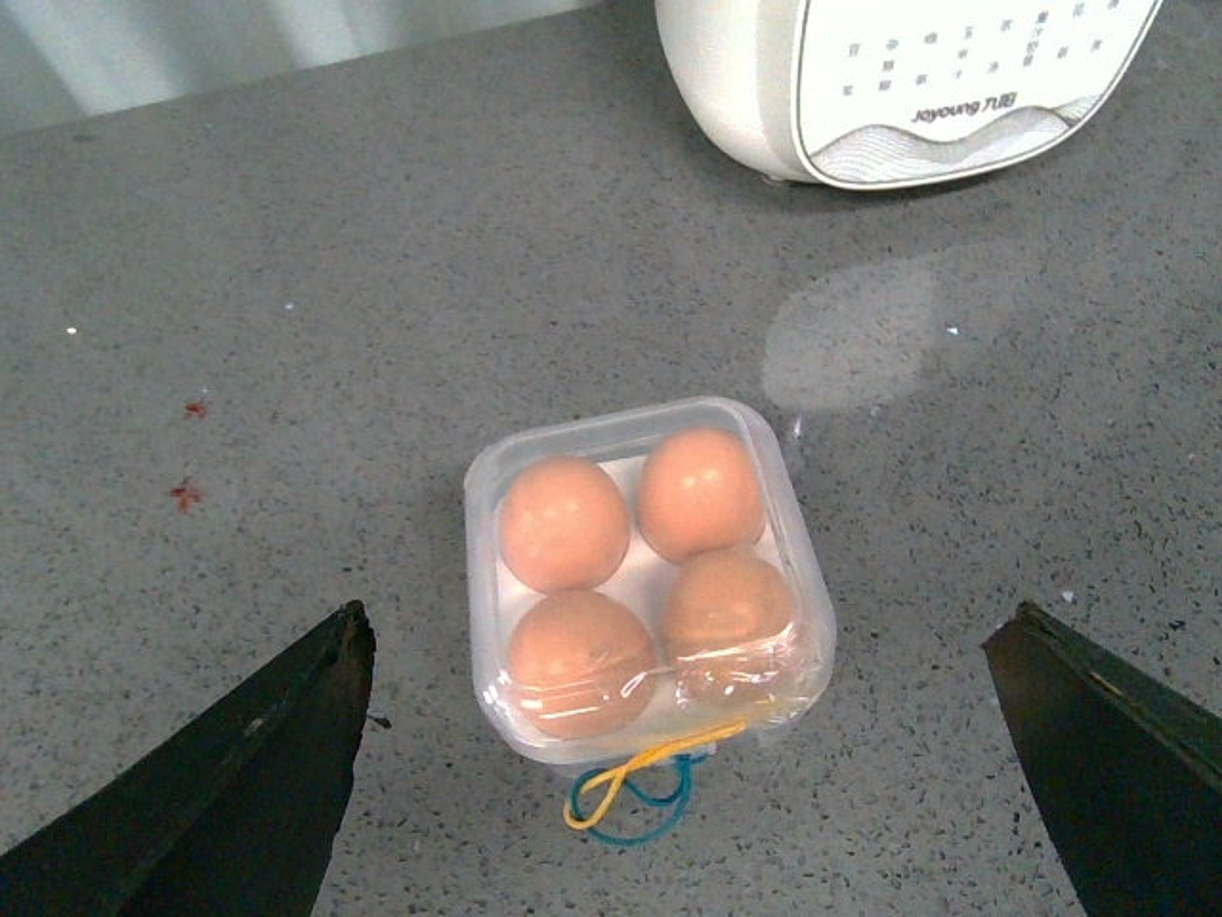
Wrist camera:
**Question:** How wide is the topmost egg at column 697, row 497, for grasping purposes (mm)? No need to be exact. Reply in plain English.
**Answer:** Something like 36 mm.

**Question:** What distance is the appliance from the camera at (mm)? No need to be exact. Reply in plain English.
**Answer:** The camera is 310 mm from the appliance.

